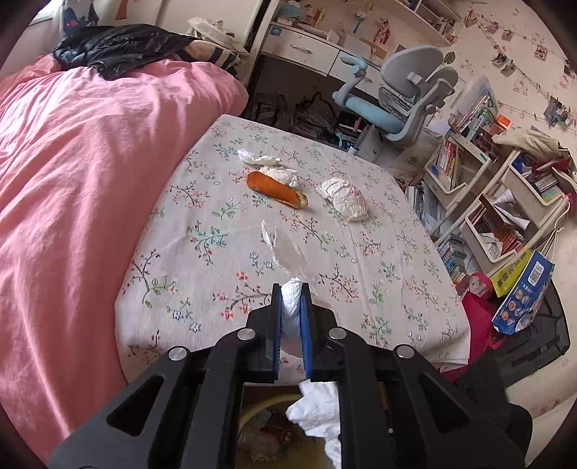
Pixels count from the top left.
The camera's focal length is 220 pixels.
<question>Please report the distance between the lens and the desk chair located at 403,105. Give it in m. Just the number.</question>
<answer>0.767</answer>
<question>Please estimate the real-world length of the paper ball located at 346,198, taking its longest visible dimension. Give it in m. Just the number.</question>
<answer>0.091</answer>
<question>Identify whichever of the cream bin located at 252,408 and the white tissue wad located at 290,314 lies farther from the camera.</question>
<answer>cream bin</answer>
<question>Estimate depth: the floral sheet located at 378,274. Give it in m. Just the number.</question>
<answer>0.288</answer>
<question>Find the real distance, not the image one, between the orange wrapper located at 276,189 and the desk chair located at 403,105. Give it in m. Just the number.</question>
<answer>0.873</answer>
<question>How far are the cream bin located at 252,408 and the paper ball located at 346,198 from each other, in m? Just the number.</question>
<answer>0.360</answer>
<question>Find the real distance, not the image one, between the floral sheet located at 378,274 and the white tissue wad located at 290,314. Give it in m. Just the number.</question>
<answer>0.222</answer>
